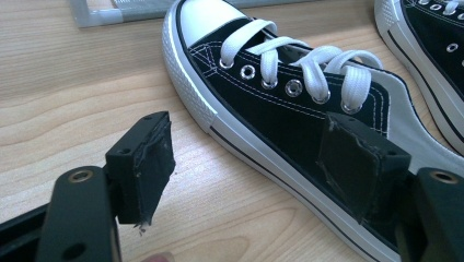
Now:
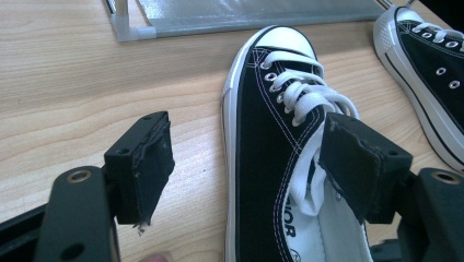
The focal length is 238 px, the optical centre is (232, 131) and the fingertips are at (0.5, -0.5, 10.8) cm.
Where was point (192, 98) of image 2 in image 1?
[163, 90]
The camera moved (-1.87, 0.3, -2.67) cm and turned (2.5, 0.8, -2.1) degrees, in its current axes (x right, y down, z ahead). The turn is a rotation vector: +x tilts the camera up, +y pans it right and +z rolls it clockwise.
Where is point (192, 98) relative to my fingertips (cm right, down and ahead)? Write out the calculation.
In image 1: (163, 90)
Lens distortion: small
Corrected for the turn = (163, 90) rotated by (-2.5, -0.8, 2.1) degrees = (161, 98)
Disparity in x = 161 − 192 = -31 px
Pixels from centre = 161 − 232 = -71 px
Depth = (focal length × move right − pixels from centre × move ahead) ÷ disparity = (238 × (-1.87) − (-71) × (-2.67)) ÷ (-31) = (-445.06 − 189.57) ÷ (-31) = -634.63 ÷ (-31) = 20.5 cm
Right of the camera = (x − centre x) × depth ÷ focal length = (192 − 232) × 20.5 ÷ 238 = -3.4 cm
Down from the camera = (y − centre y) × depth ÷ focal length = (98 − 131) × 20.5 ÷ 238 = -2.8 cm
Offset = (right, down, depth) − fingertips = (-3.4, -2.8, 20.5) − (0.5, -0.5, 10.8) = (-3.9, -2.3, 9.7) cm
Would the fingertips close on that exact spot? no
